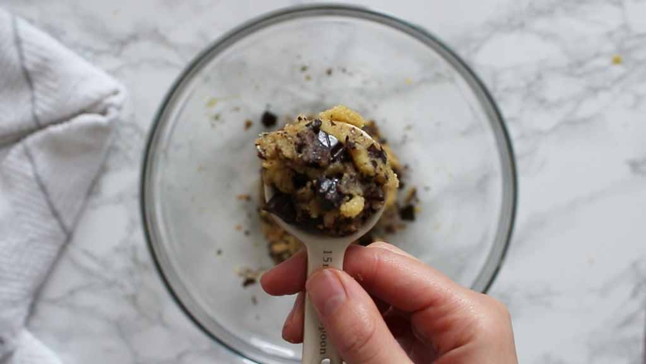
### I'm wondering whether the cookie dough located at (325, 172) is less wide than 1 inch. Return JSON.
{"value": false}

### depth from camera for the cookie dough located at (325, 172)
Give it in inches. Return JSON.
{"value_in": 12.3}

